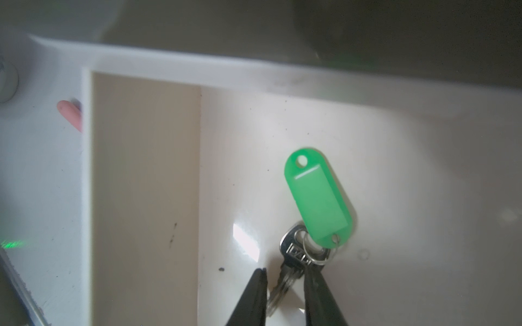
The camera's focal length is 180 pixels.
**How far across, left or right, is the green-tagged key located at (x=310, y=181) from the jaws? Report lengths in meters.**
About 0.017 m right.

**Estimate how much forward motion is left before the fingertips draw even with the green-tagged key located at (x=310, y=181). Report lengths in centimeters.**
1.6 cm from the fingertips.

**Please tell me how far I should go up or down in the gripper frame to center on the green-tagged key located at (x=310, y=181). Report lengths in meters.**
Go 0.041 m up.

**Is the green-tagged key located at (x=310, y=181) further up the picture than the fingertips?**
Yes.

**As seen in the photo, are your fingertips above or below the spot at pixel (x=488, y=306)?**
The fingertips appear above the spot at pixel (x=488, y=306) in the photo.

